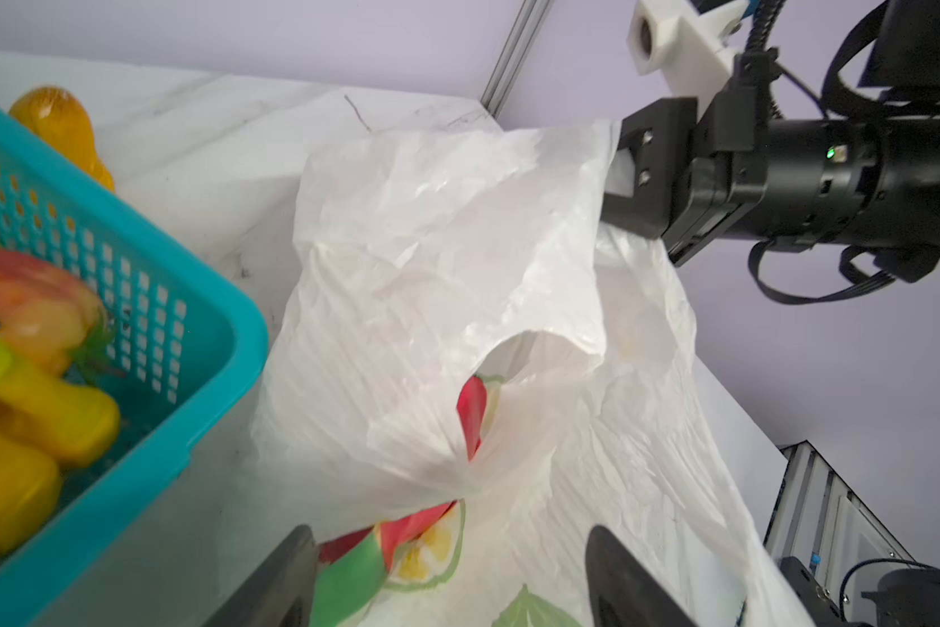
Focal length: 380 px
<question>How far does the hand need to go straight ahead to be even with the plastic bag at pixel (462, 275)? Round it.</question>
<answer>Approx. 4 inches</answer>
